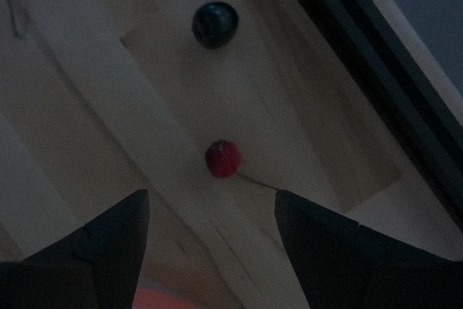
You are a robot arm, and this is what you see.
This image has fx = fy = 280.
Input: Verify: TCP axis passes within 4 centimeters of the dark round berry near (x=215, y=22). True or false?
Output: False
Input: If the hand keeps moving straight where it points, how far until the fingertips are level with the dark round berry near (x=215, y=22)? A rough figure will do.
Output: About 7 centimeters
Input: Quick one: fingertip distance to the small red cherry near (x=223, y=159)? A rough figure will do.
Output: About 5 centimeters
